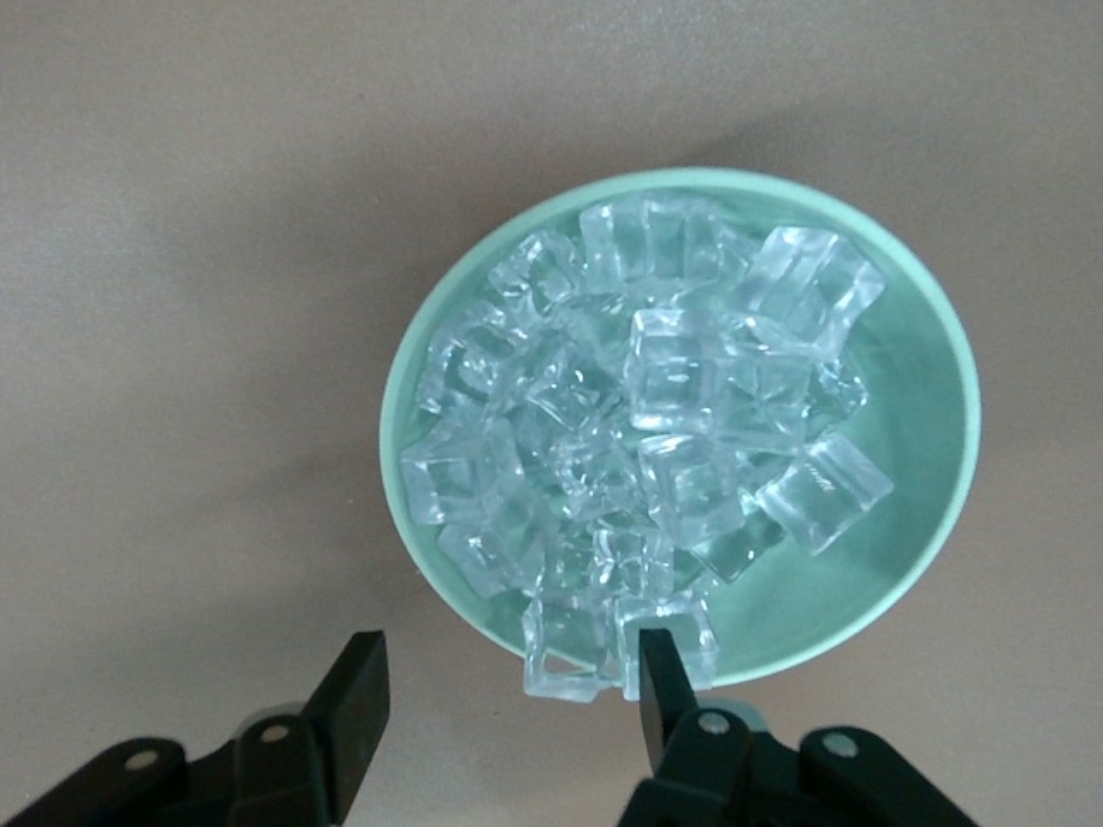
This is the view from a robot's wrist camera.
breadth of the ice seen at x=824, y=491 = 27mm.
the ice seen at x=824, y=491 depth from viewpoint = 167mm.
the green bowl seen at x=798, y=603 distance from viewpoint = 171mm.
